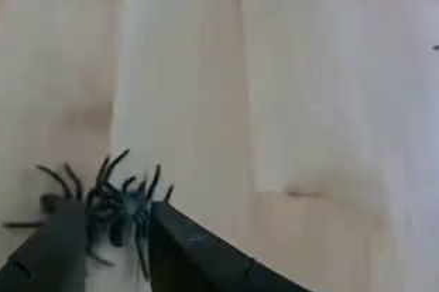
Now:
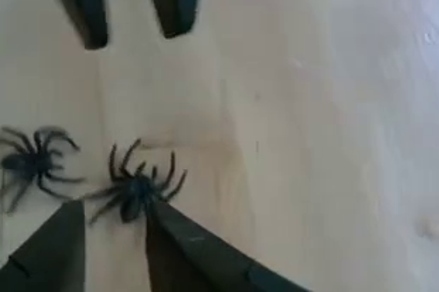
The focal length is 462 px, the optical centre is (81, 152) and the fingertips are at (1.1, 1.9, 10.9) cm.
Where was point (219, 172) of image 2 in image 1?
[369, 239]
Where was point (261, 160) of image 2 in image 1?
[411, 233]
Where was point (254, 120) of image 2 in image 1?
[407, 190]
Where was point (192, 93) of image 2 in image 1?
[342, 150]
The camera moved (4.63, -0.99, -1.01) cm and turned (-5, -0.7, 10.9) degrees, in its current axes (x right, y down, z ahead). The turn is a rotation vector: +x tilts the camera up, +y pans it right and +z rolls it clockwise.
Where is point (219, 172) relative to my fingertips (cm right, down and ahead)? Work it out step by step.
Match in image 1: (369, 239)
Lens distortion: small
Without the rotation = (369, 239) rotated by (5, 0.7, -10.9) degrees = (382, 142)
Disparity in x = 382 - 219 = 163 px
Pixels from centre = 382 - 81 = 301 px
Depth = (focal length · move right - pixels from centre · move ahead) / disparity = (462 · 4.63 - 301 · (-1.01)) / 163 = (2139.06 - (-304.01)) / 163 = 2443.07 / 163 = 15.0 cm
Right of the camera = (x - centre x) · depth / focal length = (219 - 81) · 15.0 / 462 = 4.5 cm
Down from the camera = (y - centre y) · depth / focal length = (172 - 152) · 15.0 / 462 = 0.6 cm
Offset = (right, down, depth) - fingertips = (4.5, 0.6, 15.0) - (1.1, 1.9, 10.9) = (3.4, -1.3, 4.1) cm
Would the fingertips close on that exact spot? no
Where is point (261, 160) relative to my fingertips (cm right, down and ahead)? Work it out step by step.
Match in image 1: (411, 233)
Lens distortion: small
Without the rotation = (411, 233) rotated by (5, 0.7, -10.9) degrees = (423, 128)
Disparity in x = 423 - 261 = 162 px
Pixels from centre = 423 - 81 = 342 px
Depth = (focal length · move right - pixels from centre · move ahead) / disparity = (462 · 4.63 - 342 · (-1.01)) / 162 = (2139.06 - (-345.42)) / 162 = 2484.48 / 162 = 15.3 cm
Right of the camera = (x - centre x) · depth / focal length = (261 - 81) · 15.3 / 462 = 6.0 cm
Down from the camera = (y - centre y) · depth / focal length = (160 - 152) · 15.3 / 462 = 0.3 cm
Offset = (right, down, depth) - fingertips = (6.0, 0.3, 15.3) - (1.1, 1.9, 10.9) = (4.9, -1.6, 4.4) cm
Would the fingertips close on that exact spot? no
